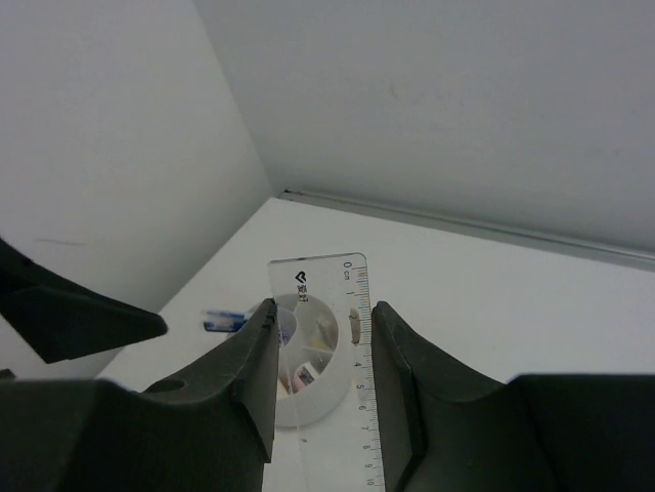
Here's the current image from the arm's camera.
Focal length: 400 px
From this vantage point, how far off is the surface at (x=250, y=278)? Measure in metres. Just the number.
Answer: 0.712
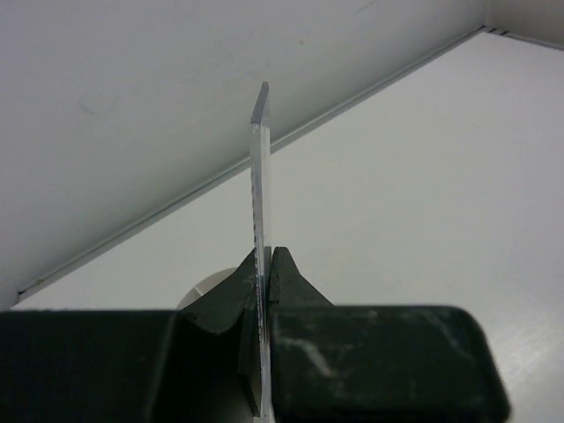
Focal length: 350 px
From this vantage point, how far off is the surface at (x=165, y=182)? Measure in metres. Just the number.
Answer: 0.676
